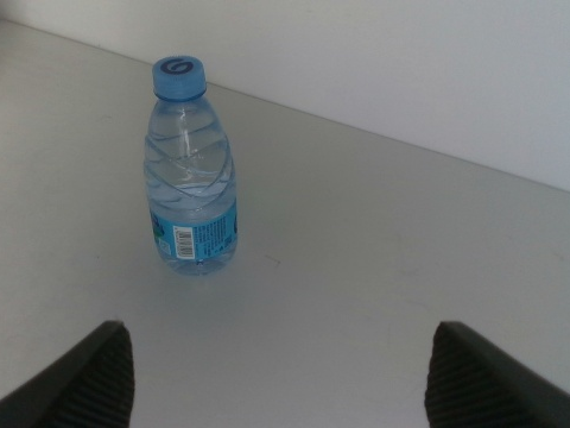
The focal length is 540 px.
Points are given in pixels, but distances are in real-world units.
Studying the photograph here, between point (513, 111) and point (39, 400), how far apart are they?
507mm

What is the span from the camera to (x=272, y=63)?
1.944 ft

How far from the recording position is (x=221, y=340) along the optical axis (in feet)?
1.256

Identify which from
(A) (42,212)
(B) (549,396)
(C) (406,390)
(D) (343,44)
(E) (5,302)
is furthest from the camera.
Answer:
(D) (343,44)

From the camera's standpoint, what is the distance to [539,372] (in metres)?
0.380

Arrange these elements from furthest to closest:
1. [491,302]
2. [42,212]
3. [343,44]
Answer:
[343,44] → [42,212] → [491,302]

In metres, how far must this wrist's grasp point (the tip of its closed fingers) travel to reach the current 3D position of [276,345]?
0.271

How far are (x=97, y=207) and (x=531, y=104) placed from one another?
1.308 ft

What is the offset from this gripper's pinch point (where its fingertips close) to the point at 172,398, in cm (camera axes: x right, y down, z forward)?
(-7.3, 8.9, 22.8)

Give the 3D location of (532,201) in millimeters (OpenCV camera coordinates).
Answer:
(230, -12, 518)

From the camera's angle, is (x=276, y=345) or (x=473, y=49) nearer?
(x=276, y=345)

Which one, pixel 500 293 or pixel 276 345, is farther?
pixel 500 293

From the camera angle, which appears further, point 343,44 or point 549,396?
point 343,44

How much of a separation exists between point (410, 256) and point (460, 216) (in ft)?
0.245

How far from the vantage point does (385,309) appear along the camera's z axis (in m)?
0.413

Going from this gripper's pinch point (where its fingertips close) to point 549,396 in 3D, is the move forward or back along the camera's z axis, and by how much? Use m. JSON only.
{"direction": "back", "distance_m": 0.032}

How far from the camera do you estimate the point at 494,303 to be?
423mm

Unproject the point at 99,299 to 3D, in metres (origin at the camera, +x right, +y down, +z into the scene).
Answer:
(-0.141, 0.065, 0.402)

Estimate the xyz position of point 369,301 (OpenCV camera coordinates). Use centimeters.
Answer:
(6.5, 6.7, 41.8)

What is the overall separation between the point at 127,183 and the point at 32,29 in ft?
1.276

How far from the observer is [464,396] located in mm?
102

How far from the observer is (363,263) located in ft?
1.467

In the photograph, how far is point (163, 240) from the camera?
397mm

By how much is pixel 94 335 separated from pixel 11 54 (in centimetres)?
69.4

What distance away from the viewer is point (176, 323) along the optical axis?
39.0 cm

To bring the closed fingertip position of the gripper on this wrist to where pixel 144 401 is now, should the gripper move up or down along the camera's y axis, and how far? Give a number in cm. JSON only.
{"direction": "down", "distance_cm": 9.0}

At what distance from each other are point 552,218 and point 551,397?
462 millimetres
